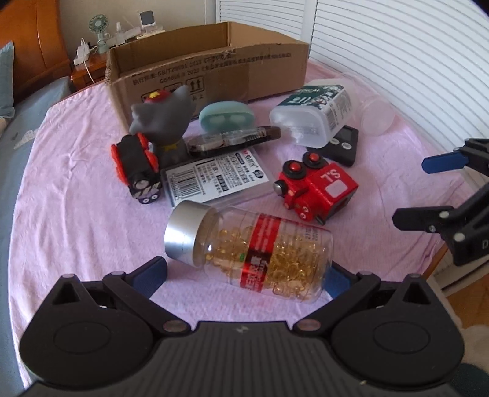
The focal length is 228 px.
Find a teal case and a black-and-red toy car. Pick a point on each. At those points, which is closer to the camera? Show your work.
Teal case: pixel (226, 117), depth ≈ 22.0 cm
Black-and-red toy car: pixel (137, 168), depth ≈ 14.5 cm
Compare the depths: 14.5 < 22.0
Answer: black-and-red toy car
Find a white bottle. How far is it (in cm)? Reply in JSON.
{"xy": [311, 115], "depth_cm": 17.5}
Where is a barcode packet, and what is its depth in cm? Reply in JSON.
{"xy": [214, 177], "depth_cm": 18.2}
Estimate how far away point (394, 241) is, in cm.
15.7
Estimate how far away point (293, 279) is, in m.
0.112
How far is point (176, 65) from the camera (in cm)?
18.3
